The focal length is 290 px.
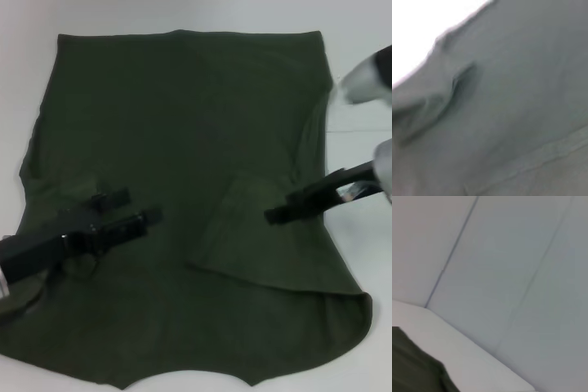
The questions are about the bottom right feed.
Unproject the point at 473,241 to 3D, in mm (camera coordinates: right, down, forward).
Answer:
(-63, -200, 1125)

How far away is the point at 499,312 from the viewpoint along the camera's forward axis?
100.7 centimetres

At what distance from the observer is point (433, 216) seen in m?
1.041

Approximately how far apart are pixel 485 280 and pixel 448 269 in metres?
0.183

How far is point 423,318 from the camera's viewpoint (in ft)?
3.247

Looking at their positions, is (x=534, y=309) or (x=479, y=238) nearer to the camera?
(x=534, y=309)

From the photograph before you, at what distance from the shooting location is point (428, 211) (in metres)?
1.023

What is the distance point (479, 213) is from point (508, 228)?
0.148m

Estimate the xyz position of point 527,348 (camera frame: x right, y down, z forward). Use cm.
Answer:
(12.0, 17.3, 92.0)

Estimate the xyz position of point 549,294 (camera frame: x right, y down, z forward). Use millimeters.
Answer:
(189, 1, 924)

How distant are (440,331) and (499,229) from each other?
428 mm

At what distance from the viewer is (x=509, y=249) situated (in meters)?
1.038

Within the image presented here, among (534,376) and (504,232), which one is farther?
(504,232)

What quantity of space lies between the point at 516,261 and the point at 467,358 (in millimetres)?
387

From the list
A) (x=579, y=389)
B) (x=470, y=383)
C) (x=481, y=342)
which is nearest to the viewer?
(x=470, y=383)

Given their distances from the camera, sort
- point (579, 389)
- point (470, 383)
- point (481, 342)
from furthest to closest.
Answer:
point (481, 342)
point (579, 389)
point (470, 383)

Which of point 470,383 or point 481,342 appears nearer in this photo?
point 470,383

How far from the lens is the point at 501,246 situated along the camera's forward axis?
3.469ft

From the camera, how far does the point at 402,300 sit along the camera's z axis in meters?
1.076

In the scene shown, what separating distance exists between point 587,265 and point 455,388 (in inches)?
21.67

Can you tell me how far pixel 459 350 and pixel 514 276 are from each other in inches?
12.85

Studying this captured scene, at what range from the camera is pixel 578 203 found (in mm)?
933

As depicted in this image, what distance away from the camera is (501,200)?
109.5 cm
